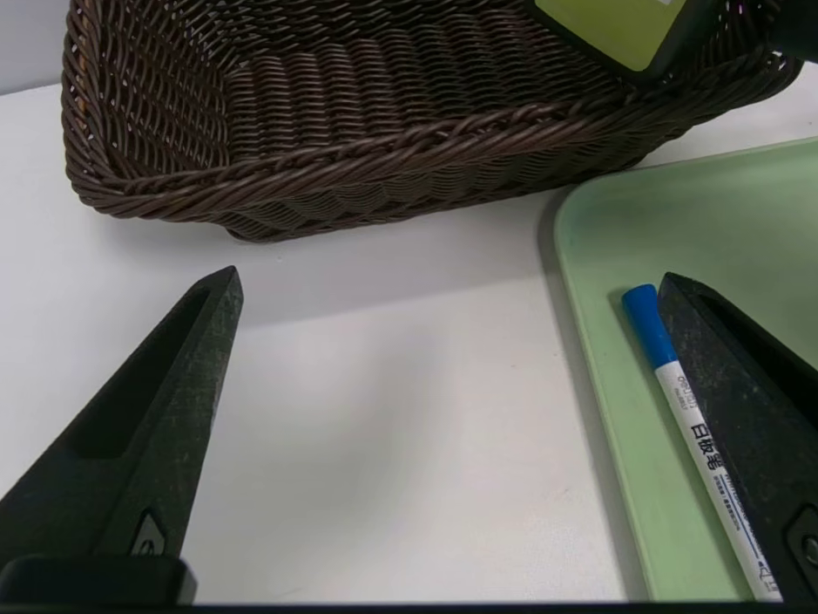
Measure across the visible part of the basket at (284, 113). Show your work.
Real size ≈ 26.2 cm
Edges: (63, 113), (720, 113)
Size in the image = 720 - 63 = 657 px
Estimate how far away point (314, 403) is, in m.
0.278
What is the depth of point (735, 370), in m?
0.092
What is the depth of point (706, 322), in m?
0.102
